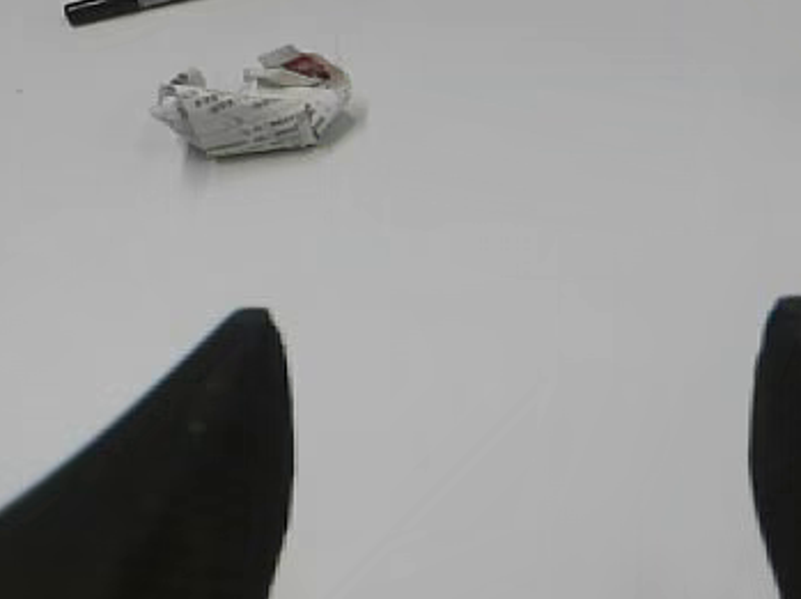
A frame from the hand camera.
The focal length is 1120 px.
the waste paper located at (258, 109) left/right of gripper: left
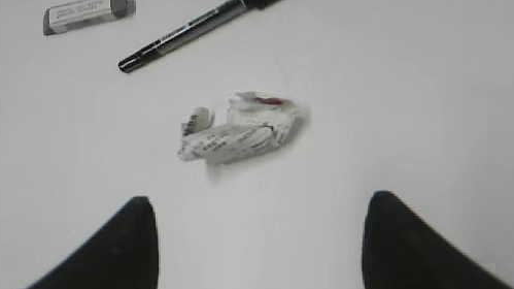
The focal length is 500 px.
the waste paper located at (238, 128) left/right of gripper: left
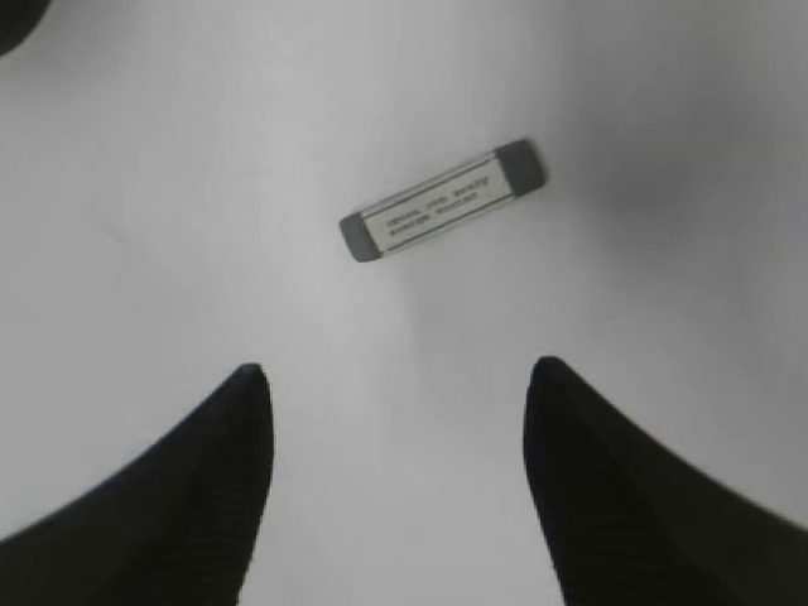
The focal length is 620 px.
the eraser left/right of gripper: right
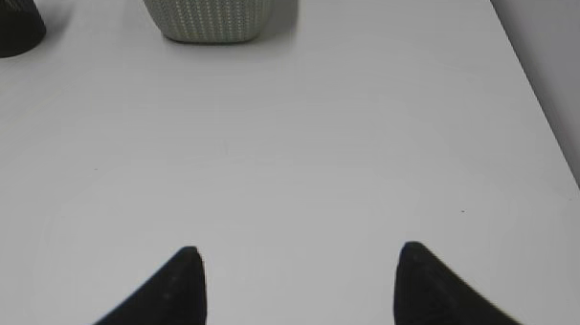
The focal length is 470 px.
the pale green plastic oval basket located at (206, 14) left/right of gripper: left
